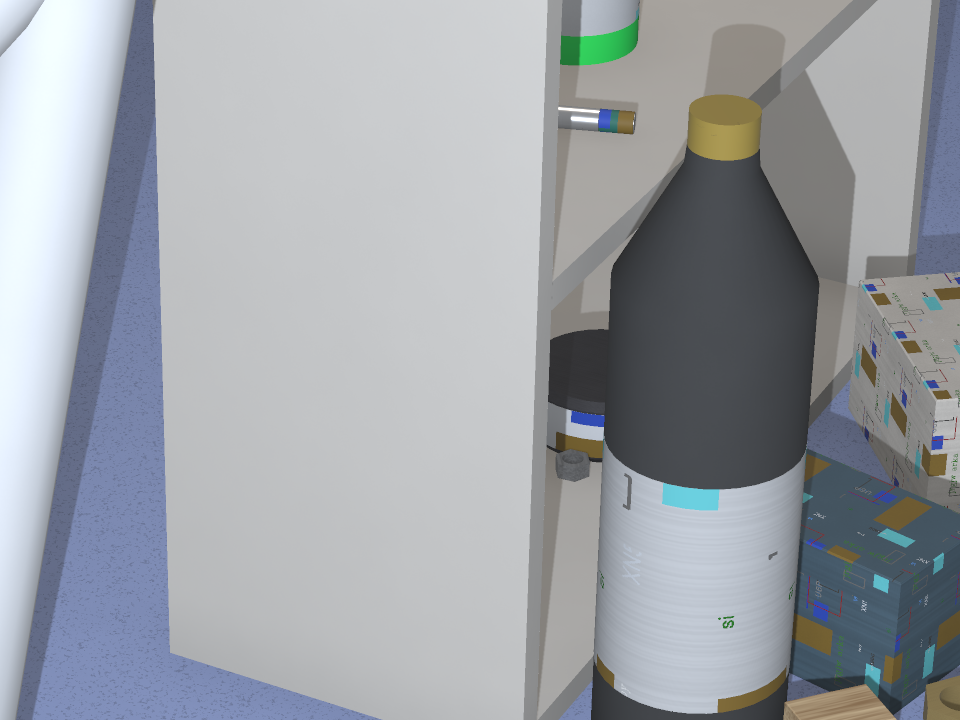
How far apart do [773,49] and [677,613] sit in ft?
1.021

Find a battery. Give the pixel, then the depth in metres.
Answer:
(596, 119), 1.572 metres

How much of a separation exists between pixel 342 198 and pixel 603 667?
9.71 inches

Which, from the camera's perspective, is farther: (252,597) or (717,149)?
(252,597)

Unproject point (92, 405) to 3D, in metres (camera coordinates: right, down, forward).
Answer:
(-0.204, 0.024, 1.826)

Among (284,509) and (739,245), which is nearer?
(739,245)

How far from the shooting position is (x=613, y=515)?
1.501 metres

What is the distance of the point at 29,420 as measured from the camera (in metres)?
1.148

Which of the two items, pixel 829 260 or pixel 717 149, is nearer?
pixel 717 149

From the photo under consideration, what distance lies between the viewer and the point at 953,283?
1.799 metres

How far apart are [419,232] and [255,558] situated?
20.3 cm

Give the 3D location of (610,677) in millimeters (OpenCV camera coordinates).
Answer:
(58, 141, 1538)

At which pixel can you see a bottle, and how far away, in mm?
(704, 440), 1455 mm

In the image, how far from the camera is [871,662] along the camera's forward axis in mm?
1584

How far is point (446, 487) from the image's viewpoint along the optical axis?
1506 millimetres

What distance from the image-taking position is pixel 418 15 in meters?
1.406

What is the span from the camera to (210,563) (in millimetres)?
1589

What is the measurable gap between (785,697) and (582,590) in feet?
0.455

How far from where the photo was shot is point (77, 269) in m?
1.132
